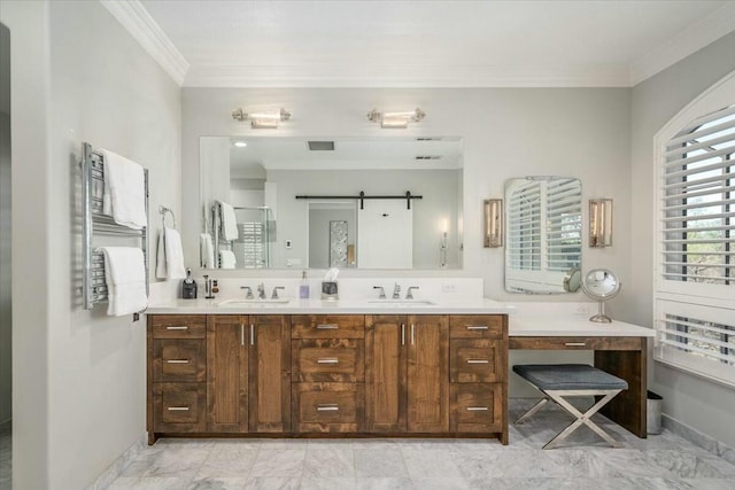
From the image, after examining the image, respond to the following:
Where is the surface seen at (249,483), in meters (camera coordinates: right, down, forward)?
(-0.61, 1.24, 2.19)

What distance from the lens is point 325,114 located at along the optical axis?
3.18 meters

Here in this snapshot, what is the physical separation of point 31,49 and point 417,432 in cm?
273

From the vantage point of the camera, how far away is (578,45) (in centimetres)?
281

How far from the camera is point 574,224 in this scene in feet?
10.6

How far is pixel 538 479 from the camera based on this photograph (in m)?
2.24

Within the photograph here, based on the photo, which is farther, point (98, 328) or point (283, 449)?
point (283, 449)

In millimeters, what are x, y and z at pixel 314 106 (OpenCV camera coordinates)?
(-403, -1049, 3174)

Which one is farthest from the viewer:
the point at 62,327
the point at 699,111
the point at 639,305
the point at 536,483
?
the point at 639,305

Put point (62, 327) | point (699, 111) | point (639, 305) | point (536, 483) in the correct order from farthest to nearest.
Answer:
point (639, 305) → point (699, 111) → point (536, 483) → point (62, 327)

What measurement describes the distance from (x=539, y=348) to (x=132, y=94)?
2916 mm

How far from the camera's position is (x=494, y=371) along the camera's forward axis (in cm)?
259

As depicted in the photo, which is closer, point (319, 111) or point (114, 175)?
point (114, 175)

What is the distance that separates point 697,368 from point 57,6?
3881 mm

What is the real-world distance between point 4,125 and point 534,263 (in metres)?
3.80

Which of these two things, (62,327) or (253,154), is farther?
(253,154)

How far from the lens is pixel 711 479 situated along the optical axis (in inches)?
88.2

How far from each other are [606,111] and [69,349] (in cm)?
374

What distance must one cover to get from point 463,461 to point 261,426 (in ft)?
4.00

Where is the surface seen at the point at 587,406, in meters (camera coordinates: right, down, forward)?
(1.68, 1.24, 3.21)

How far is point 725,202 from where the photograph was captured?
7.88 ft

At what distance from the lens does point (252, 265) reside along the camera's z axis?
10.4 feet

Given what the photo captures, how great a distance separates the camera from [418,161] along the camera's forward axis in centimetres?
321
